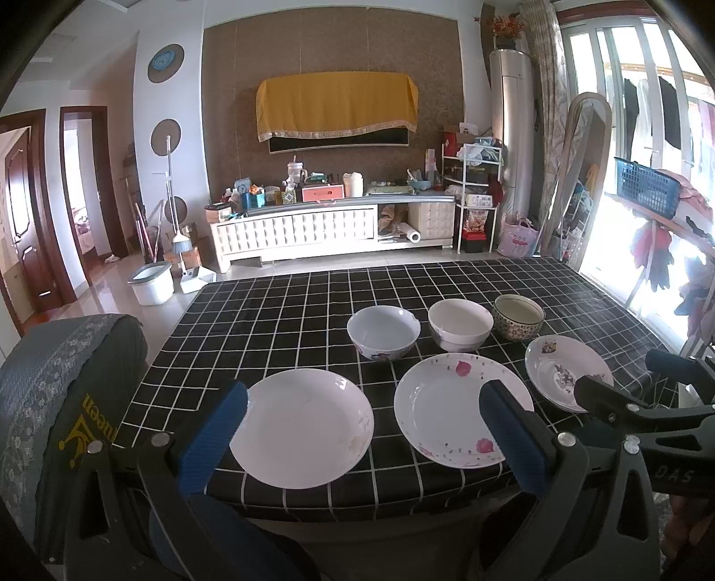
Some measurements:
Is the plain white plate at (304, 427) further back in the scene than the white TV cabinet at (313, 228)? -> No
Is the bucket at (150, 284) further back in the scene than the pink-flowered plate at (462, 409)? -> Yes
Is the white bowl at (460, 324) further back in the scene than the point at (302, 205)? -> No
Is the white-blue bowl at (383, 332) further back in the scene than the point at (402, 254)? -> No
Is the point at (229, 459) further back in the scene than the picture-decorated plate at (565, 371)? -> No
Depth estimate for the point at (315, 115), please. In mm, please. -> 1594 millimetres
